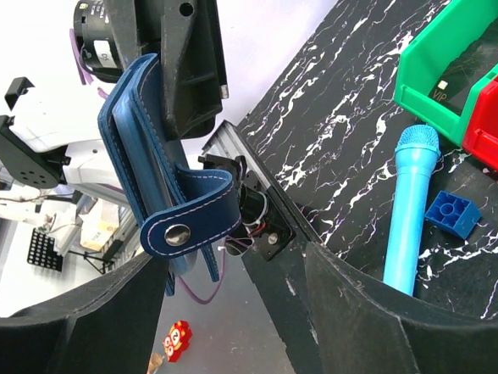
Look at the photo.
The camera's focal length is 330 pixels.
> When listing objects in order starting from the image's left edge, does the cyan toy microphone come after or before the gripper?
After
> With pixel rows counted downward from the top edge, which has the larger row number, the blue toy brick at 456,215 or the cyan toy microphone?
The blue toy brick
> Relative to the blue toy brick at 456,215, is a leftward gripper move in the camera view a move away from or toward it?
Away from
> Would pushing the cyan toy microphone toward the gripper mean moving it leftward in the camera's view?
Yes
